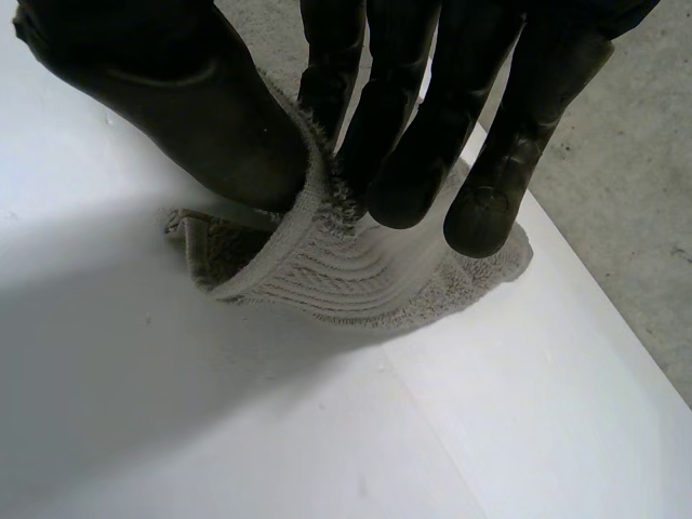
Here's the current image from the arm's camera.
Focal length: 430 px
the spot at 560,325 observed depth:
399 mm
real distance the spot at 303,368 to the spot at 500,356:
166 mm
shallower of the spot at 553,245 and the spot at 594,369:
the spot at 594,369
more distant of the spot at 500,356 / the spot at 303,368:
the spot at 500,356
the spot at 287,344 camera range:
173 mm
